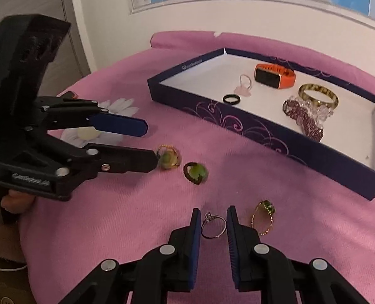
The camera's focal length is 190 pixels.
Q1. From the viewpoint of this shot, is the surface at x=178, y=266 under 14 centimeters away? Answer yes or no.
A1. Yes

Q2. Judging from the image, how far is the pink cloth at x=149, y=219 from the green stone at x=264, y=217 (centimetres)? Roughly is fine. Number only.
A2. 9

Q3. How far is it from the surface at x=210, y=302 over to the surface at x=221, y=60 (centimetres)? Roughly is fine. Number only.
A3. 37

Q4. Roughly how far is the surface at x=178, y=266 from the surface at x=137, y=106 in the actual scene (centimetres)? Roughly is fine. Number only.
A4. 24

